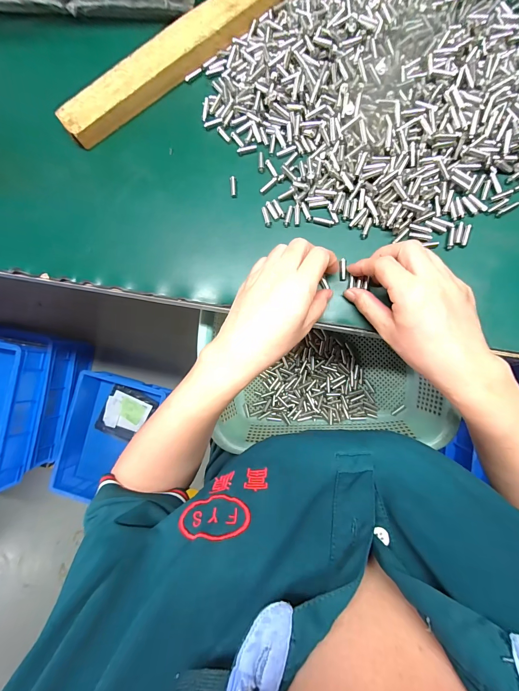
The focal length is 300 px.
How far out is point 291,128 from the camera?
1.038 feet

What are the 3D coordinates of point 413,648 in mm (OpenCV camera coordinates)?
(71, 140, 141)

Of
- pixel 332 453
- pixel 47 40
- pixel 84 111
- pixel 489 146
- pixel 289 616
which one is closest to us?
pixel 289 616

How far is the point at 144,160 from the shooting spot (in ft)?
1.11

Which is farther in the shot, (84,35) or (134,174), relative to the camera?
(84,35)

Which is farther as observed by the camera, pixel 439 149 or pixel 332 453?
pixel 439 149

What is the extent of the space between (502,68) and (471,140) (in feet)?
0.24

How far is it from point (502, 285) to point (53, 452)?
1.20 metres

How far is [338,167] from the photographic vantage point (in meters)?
0.31

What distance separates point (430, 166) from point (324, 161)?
100 mm

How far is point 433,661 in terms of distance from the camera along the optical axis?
136 mm

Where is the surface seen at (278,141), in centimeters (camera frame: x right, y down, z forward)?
(2.0, -21.5, 32.2)

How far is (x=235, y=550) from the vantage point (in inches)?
7.35

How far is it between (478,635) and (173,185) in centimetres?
40.4

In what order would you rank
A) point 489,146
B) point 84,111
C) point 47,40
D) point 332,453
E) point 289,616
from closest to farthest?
1. point 289,616
2. point 332,453
3. point 489,146
4. point 84,111
5. point 47,40

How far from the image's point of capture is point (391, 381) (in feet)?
1.38

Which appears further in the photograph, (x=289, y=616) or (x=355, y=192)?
(x=355, y=192)

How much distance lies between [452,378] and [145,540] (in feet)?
0.83

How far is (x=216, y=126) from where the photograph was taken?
0.33 meters

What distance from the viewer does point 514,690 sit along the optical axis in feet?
0.38

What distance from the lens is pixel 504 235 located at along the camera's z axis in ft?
0.96

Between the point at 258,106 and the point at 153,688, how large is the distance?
0.45 metres

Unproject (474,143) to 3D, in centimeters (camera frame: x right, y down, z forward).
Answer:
(20.2, -18.9, 28.5)
